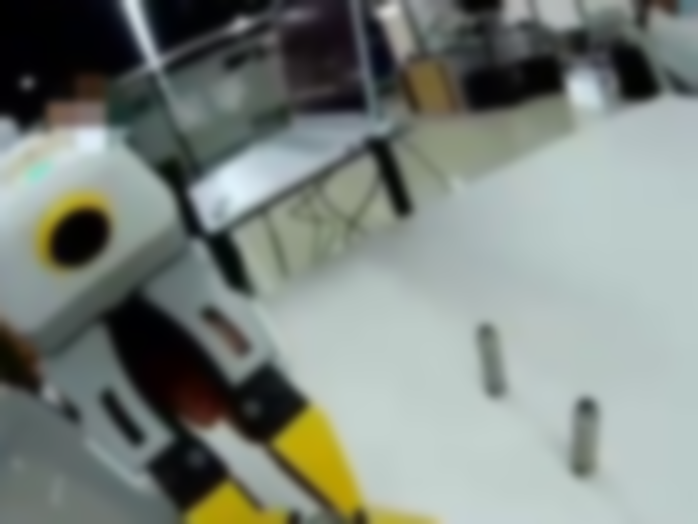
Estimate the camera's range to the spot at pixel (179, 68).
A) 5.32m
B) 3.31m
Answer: A
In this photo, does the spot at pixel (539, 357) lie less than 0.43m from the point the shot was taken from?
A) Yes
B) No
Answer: A
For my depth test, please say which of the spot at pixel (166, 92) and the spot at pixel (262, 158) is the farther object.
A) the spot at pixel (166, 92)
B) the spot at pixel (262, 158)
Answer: A
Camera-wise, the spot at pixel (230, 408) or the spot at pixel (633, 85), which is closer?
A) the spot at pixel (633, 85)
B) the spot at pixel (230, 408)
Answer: B
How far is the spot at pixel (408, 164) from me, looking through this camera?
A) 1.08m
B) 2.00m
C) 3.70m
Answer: C
